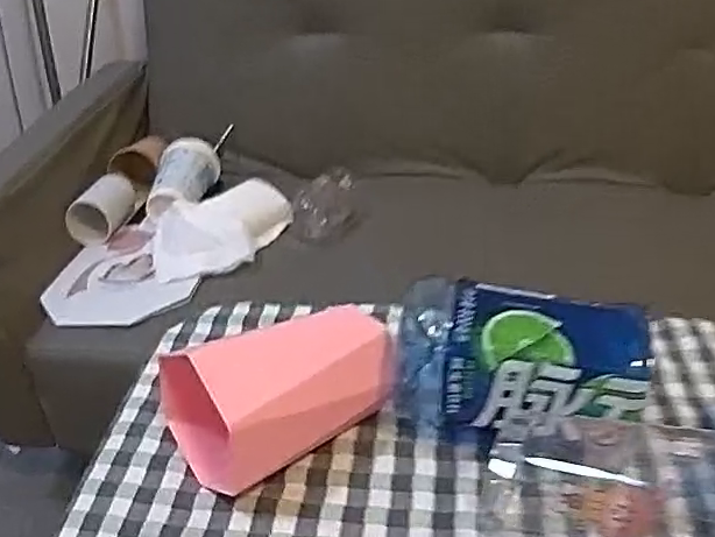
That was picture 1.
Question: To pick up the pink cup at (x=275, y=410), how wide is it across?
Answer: 5.7 centimetres

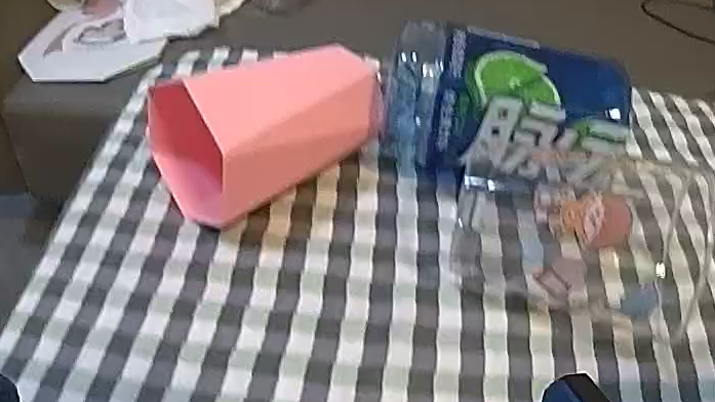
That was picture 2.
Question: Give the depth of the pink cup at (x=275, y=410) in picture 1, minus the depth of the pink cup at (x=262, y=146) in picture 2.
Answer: 3.7 centimetres

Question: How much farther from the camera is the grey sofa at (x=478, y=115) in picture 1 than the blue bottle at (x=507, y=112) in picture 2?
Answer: 76.3 centimetres

